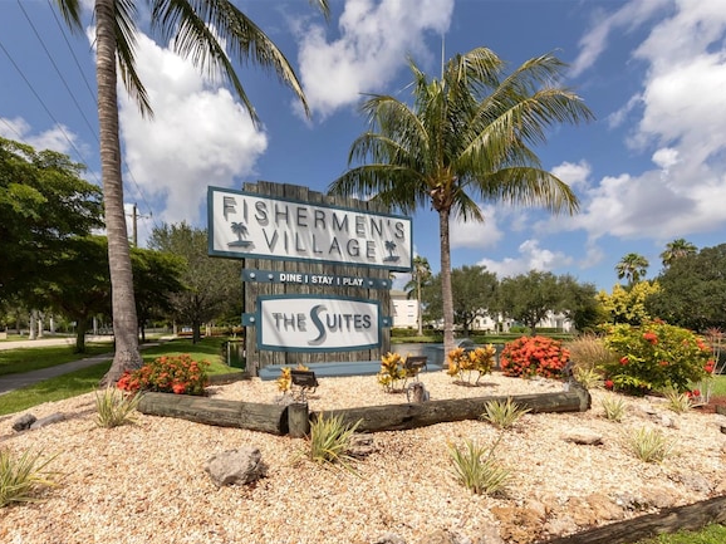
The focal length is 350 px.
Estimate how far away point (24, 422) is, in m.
4.816
